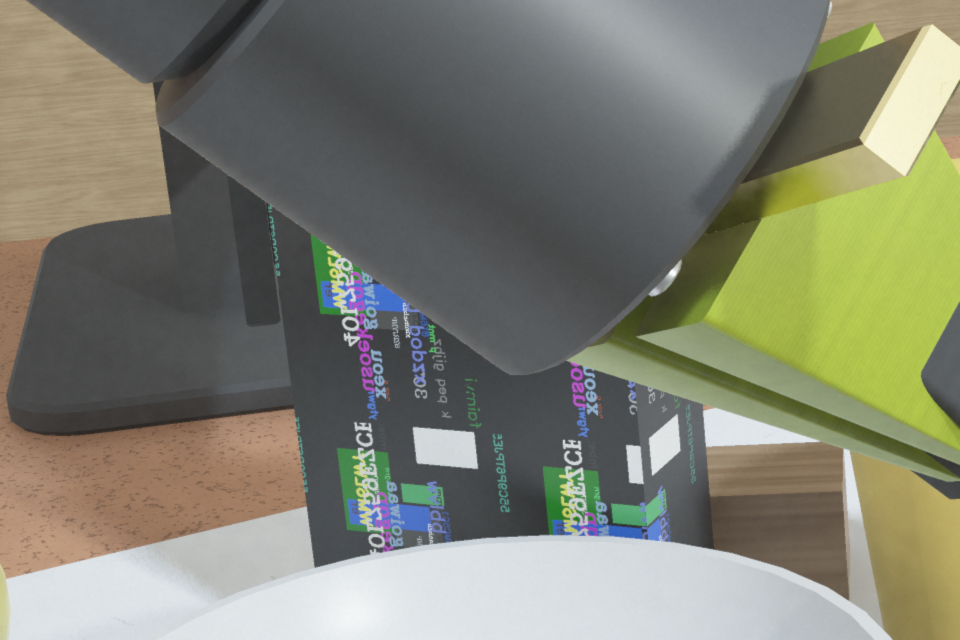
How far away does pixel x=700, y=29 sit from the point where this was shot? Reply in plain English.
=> 9.9 inches from the camera.
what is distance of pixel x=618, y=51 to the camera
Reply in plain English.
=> 9.7 inches or so.
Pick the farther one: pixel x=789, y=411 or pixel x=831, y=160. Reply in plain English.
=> Pixel x=789, y=411, it's more distant.
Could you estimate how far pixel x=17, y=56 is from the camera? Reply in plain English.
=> It's 112.8 inches away.
